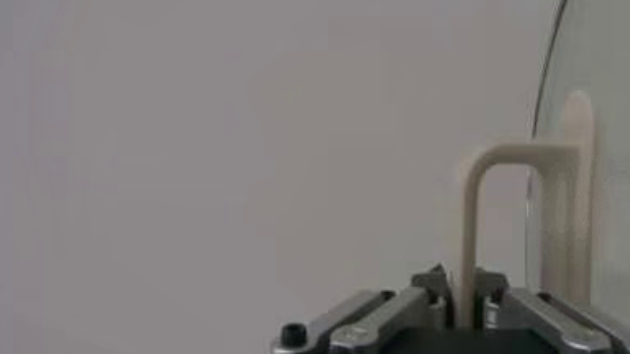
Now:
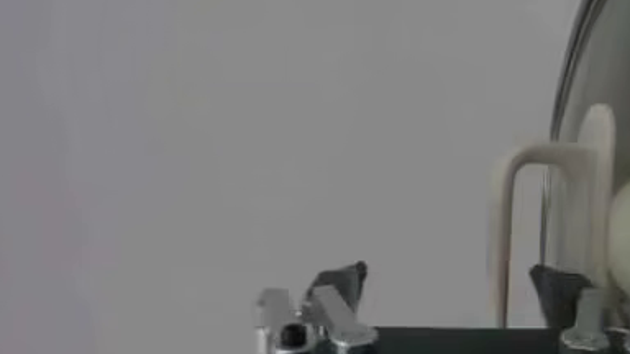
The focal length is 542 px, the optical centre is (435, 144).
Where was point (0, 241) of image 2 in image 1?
[161, 52]
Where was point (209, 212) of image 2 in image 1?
[358, 31]
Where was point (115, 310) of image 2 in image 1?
[262, 128]
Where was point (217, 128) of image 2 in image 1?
out of view
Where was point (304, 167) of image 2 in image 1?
out of view
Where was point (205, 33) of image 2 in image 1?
out of view
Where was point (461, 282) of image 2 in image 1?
[624, 120]
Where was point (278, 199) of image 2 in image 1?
[429, 20]
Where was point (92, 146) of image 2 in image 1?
out of view
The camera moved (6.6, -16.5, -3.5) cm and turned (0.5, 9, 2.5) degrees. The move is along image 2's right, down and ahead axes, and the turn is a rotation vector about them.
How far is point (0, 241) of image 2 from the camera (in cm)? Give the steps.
In image 1: (161, 52)
Lens distortion: small
With the camera's turn undone = (161, 52) rotated by (-0.5, -9, -2.5) degrees = (40, 63)
Shift in y = 63 - 241 = -178 px
Pixels from centre = 63 - 144 = -81 px
Depth = (focal length * move down - pixels from centre * move ahead) / shift = (542 * (-16.5) - (-81) * (-3.5)) / (-178) = (-8943 - 283.5) / (-178) = -9226.5 / (-178) = 51.8 cm
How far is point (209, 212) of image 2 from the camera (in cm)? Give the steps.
In image 1: (358, 31)
Lens distortion: small
With the camera's turn undone = (358, 31) rotated by (-0.5, -9, -2.5) degrees = (264, 37)
Shift in y = 37 - 212 = -175 px
Pixels from centre = 37 - 144 = -107 px
Depth = (focal length * move down - pixels from centre * move ahead) / shift = (542 * (-16.5) - (-107) * (-3.5)) / (-175) = (-8943 - 374.5) / (-175) = -9317.5 / (-175) = 53.2 cm
